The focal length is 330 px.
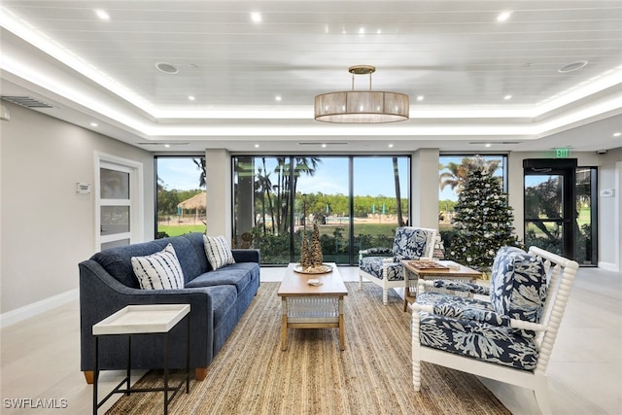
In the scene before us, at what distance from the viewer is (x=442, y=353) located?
2305 millimetres

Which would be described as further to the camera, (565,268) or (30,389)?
(30,389)

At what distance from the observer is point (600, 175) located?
22.8 ft

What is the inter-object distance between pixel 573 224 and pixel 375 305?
5498 millimetres

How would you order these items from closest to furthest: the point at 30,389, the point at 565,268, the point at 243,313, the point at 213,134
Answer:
the point at 565,268 < the point at 30,389 < the point at 243,313 < the point at 213,134

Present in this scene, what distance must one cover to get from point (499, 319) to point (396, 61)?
264cm

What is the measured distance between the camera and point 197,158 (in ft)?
23.8

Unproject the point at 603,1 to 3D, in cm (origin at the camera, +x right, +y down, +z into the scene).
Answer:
(214, -151, 240)

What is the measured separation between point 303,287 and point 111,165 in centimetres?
454

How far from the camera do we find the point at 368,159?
723 cm

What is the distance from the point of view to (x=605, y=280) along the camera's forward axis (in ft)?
19.2

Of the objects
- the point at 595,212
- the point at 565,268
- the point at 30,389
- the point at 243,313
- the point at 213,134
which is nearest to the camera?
the point at 565,268

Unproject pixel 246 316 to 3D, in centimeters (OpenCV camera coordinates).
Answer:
(-79, 133, 399)

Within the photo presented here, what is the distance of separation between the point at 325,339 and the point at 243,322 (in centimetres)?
105

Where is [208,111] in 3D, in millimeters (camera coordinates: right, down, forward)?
(-1694, -1590, 5414)

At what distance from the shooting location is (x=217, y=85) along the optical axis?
4.21 metres

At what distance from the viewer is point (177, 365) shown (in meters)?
2.48

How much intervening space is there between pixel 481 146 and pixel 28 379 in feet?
23.0

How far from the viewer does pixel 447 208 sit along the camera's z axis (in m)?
7.15

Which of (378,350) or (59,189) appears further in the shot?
(59,189)

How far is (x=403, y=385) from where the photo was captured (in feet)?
8.09

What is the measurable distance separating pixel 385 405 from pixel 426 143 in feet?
16.0

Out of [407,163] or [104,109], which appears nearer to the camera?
[104,109]
